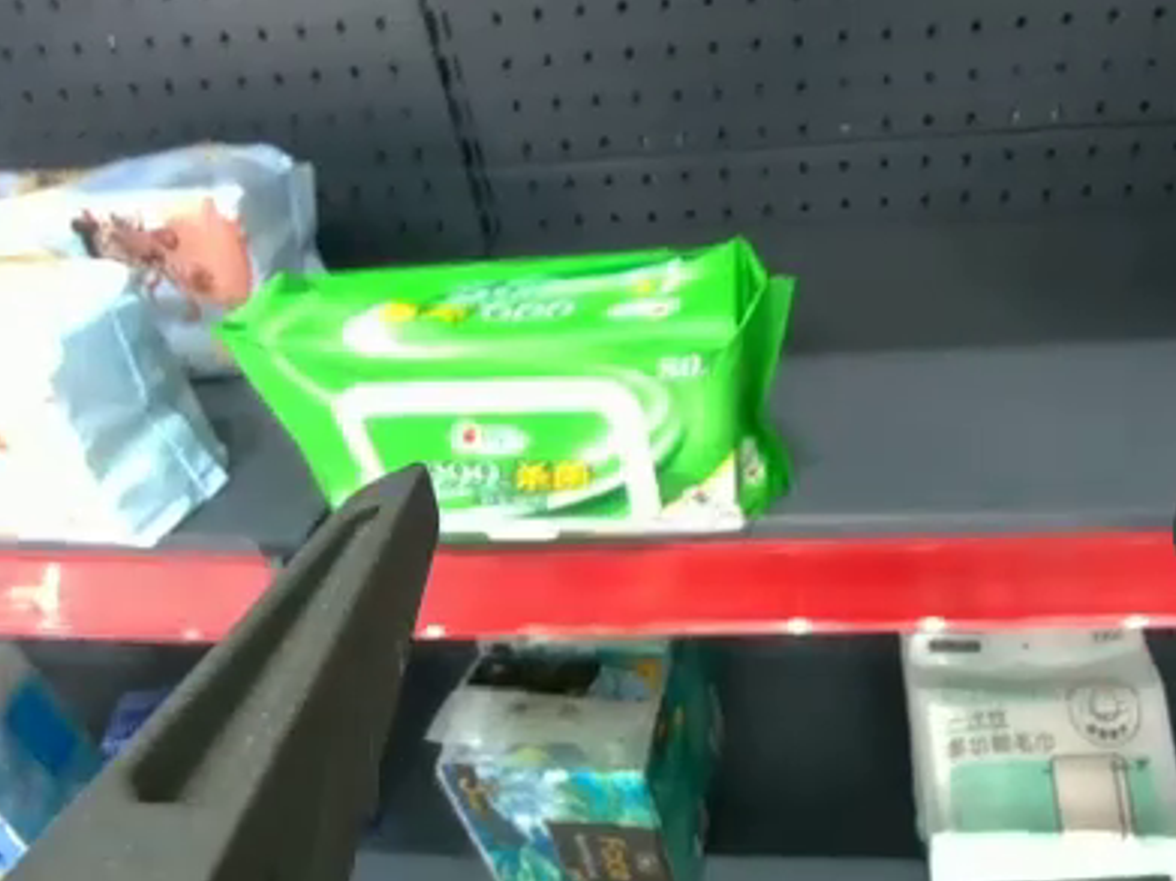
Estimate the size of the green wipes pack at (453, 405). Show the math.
Real span ≈ 18.5 cm
Edges: (279, 419), (770, 382)
Span in pixels = √((770 - 279)² + (419 - 382)²) = 492 px
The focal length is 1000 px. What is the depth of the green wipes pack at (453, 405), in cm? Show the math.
Depth = focal length × real span / span in pixels = 1000 × 18.5 / 492 = 37.6 cm
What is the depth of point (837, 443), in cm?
44.1
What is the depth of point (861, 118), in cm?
57.1
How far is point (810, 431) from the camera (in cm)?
45.0
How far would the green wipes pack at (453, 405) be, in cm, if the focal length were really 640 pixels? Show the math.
Depth = focal length × real span / span in pixels = 640 × 18.5 / 492 = 24.1 cm
